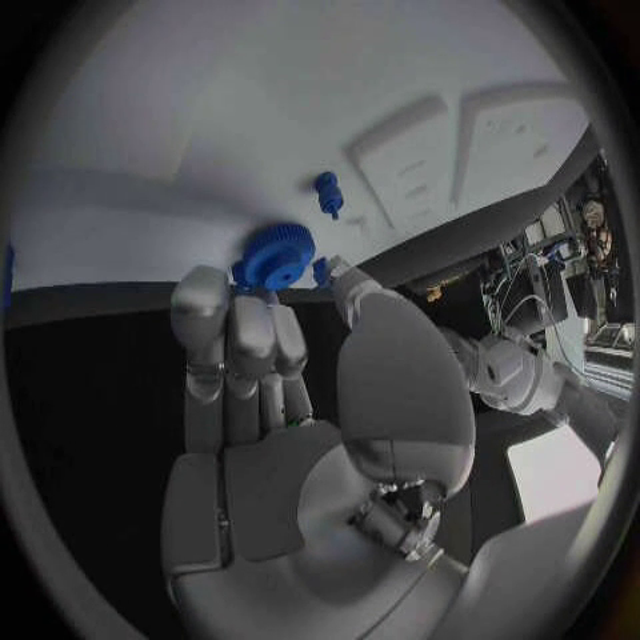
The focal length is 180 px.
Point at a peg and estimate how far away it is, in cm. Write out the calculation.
Pixel: (330, 194)
Opposite edges: (317, 201), (341, 191)
Span in pixels = √((341 − 317)² + (201 − 191)²) = 26 px
Actual span ≈ 1.3 cm
Depth = focal length × actual span ÷ span in pixels = 180 × 1.3 ÷ 26 = 9.0 cm
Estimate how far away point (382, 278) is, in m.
0.40
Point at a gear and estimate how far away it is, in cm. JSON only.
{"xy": [278, 258], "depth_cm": 12.7}
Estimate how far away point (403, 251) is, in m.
0.26
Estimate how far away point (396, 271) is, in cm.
38.0
